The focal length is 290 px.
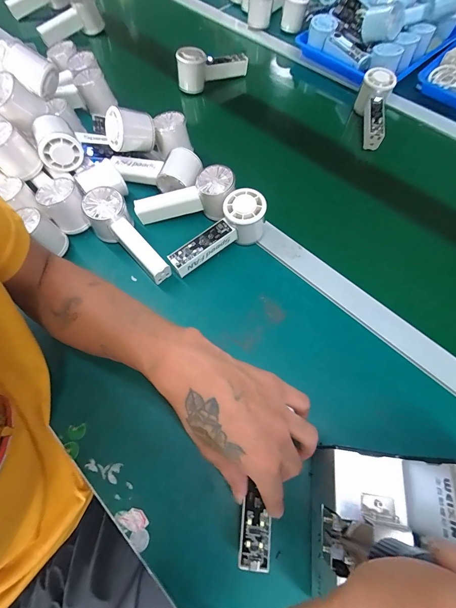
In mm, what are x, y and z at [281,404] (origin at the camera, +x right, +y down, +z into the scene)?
(44, 84, 240)

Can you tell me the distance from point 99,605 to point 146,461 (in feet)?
0.671

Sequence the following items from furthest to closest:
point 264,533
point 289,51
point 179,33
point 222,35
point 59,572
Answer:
point 179,33 → point 222,35 → point 289,51 → point 59,572 → point 264,533

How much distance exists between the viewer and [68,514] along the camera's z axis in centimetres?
36.3

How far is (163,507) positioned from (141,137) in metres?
0.494

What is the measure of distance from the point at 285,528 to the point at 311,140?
63.3cm

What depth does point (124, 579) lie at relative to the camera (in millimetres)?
348

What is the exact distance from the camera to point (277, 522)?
28.8 cm

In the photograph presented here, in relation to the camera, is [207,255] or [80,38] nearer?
[207,255]

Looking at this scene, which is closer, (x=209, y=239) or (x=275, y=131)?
(x=209, y=239)

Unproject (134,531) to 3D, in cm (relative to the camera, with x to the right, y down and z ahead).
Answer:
(-9.0, 22.1, 27.9)

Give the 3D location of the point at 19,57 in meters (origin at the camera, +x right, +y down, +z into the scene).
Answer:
(-0.339, -0.399, 0.467)

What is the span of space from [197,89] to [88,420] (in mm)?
656

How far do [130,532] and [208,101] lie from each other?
28.94 inches

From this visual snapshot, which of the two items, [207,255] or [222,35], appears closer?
[207,255]

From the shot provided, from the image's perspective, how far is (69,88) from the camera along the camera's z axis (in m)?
0.522

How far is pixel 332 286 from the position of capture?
0.393 metres

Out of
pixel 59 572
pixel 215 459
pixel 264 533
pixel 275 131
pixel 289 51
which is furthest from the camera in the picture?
pixel 289 51

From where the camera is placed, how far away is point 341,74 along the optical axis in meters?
0.589

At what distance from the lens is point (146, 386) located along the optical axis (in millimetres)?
338

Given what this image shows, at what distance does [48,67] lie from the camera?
462 mm

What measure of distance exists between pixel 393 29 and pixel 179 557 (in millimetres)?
857

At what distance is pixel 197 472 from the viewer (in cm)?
29.8
